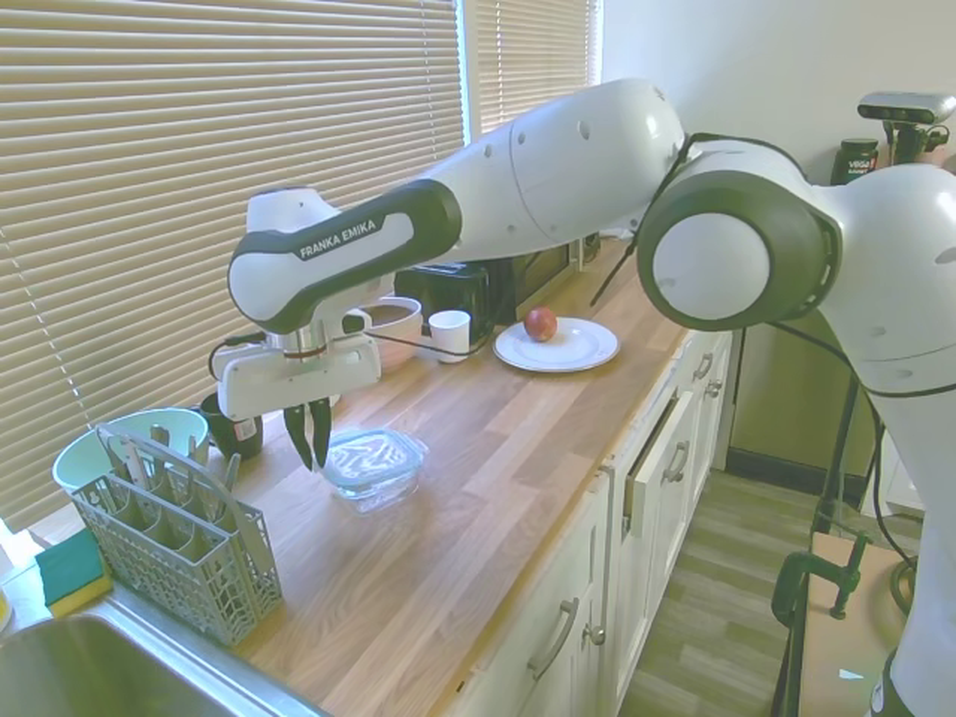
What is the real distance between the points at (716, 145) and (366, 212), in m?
0.275
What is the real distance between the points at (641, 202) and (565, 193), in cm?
6.0
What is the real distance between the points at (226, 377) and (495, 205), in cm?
38.7
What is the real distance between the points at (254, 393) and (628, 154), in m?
0.494
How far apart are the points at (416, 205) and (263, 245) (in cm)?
16.1
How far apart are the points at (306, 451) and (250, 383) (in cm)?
12.7
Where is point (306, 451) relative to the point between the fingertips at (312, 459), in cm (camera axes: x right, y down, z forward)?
-0.2, -1.3, -2.1
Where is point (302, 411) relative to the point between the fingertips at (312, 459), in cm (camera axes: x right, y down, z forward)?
-0.2, -6.7, -4.1
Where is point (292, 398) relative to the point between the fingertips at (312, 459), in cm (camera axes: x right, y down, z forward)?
-0.8, -8.5, -6.2
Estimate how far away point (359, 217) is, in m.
0.486
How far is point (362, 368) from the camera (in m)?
0.766
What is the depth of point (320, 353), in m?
0.716
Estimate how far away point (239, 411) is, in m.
0.686
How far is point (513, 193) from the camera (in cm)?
45.7
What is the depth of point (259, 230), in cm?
63.8
